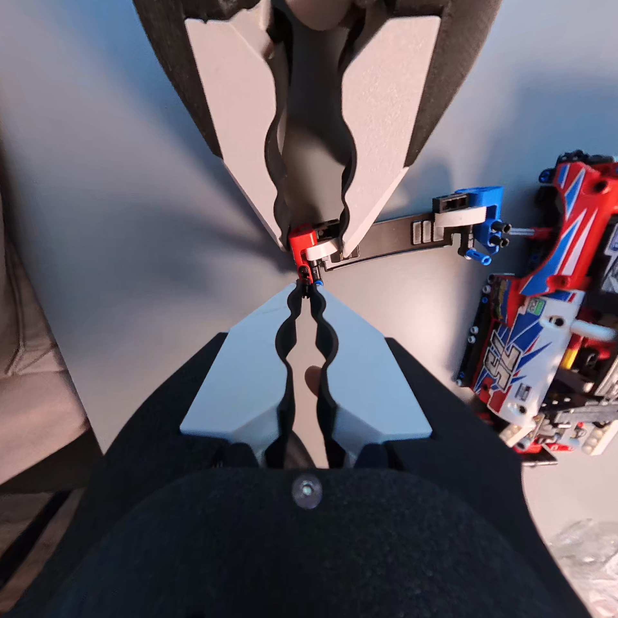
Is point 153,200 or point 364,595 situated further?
point 153,200

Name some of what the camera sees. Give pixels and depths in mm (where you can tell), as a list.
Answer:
- race car (548,334): 157 mm
- blue bracket (492,197): 140 mm
- small black pin (304,276)
- wing assembly (394,238): 170 mm
- grey table (134,201): 152 mm

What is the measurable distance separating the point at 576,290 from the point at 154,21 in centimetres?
21.8

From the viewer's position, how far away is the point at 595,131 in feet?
0.521

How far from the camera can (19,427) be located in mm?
190

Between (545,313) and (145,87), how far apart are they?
0.256m

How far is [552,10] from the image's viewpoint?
0.448ft

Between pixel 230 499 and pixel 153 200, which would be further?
pixel 153 200

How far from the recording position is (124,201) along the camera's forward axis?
0.152 meters

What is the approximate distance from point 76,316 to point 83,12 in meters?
0.161

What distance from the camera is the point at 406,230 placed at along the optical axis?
0.168m

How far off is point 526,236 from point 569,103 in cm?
7.8

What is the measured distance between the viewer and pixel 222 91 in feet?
0.284

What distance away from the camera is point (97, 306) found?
17.2cm

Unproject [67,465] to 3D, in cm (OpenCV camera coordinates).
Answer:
(-26.4, 17.2, 28.4)

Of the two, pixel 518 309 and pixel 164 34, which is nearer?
pixel 164 34

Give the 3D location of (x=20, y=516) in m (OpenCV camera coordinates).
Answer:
(-1.341, 0.967, 1.207)

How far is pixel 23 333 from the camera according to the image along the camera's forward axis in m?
0.168
